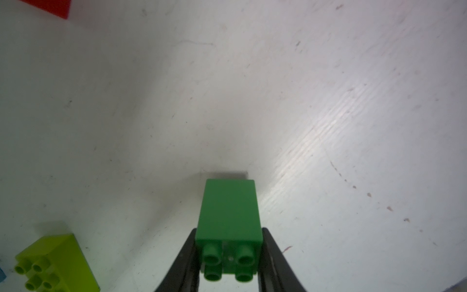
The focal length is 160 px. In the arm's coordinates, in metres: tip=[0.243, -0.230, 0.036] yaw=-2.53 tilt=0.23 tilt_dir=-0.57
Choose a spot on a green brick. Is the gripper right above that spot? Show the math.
Green brick: at (229, 234)
Going straight down, the gripper lands at: (231, 236)
Gap right in the image ≈ 0.001 m
Gap up in the image ≈ 0.015 m
Image right, in the arm's axes = (cos(yaw), sin(yaw)) = (cos(-2.53), sin(-2.53)) = (-0.819, -0.574)
Image up, in the arm's axes = (-sin(yaw), cos(yaw)) = (0.574, -0.819)
Move = gap right * image right + gap up * image up = 0.001 * (-0.819, -0.574) + 0.015 * (0.574, -0.819) = (0.008, -0.013) m
Target = tip + move = (0.243, -0.230) + (0.008, -0.013) = (0.251, -0.243) m
Distance to move = sqrt(0.008^2 + (-0.013)^2) = 0.015 m
Lined up (within 0.02 m)? 0.015 < 0.02, so yes
